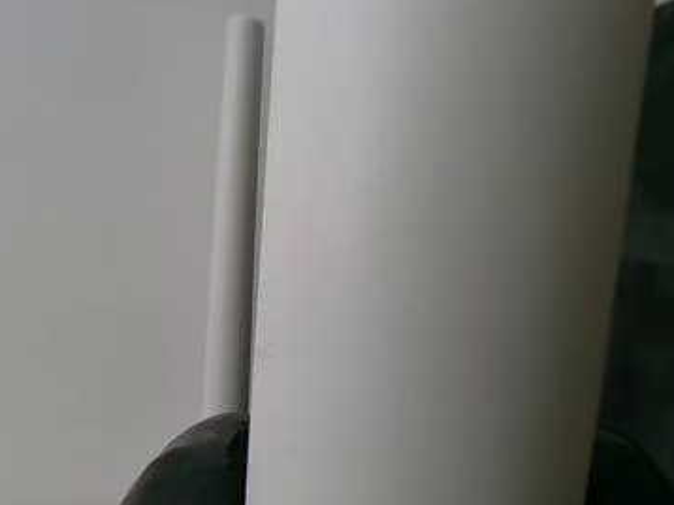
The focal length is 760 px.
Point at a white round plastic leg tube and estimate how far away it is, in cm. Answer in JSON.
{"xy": [456, 76], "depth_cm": 5.8}
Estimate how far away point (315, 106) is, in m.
0.062
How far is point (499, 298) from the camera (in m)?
0.060
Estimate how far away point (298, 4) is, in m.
0.064
